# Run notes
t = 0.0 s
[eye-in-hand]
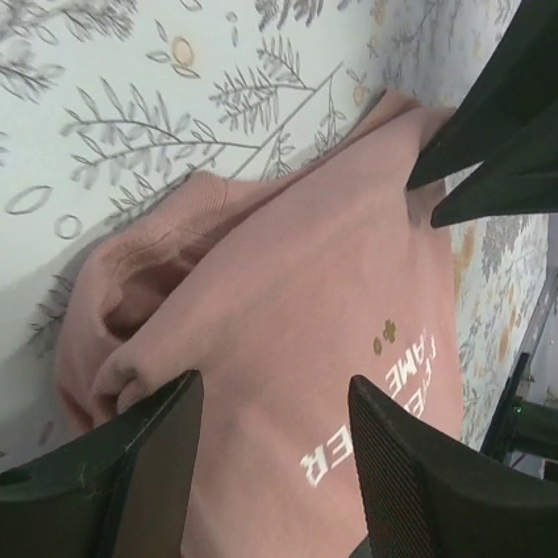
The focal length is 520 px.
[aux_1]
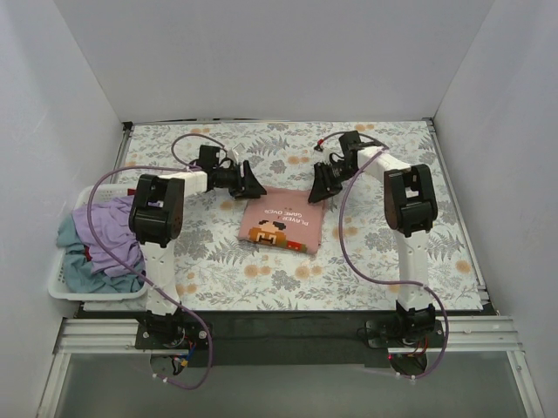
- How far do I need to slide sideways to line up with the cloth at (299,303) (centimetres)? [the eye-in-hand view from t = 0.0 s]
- right by 1.0 cm
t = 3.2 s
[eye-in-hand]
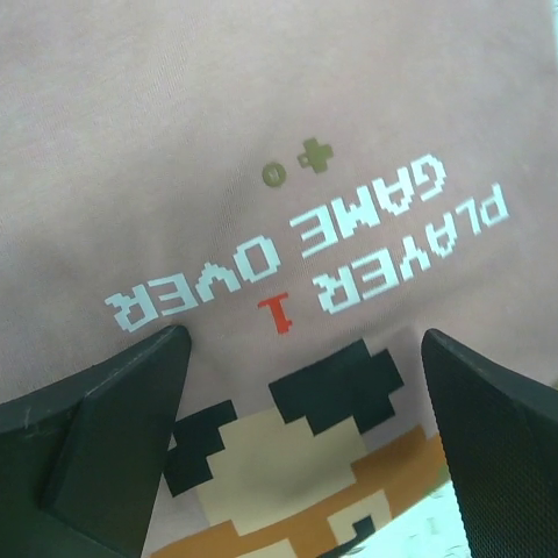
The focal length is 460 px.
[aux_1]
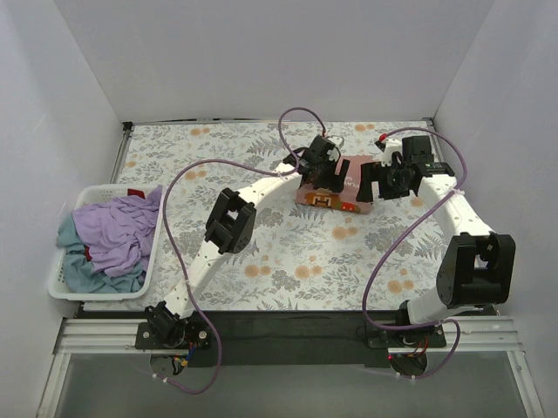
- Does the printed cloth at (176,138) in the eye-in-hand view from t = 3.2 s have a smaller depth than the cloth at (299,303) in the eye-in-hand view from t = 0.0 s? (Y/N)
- Y
